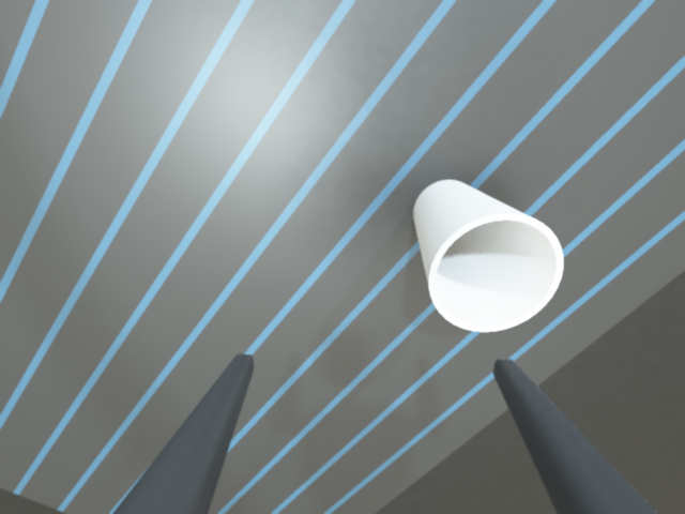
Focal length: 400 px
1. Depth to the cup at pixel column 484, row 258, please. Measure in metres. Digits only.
0.269
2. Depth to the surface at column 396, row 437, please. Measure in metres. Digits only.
0.403
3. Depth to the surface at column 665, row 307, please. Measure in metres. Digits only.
1.332
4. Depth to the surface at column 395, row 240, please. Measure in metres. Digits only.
0.311
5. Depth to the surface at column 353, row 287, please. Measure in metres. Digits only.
0.328
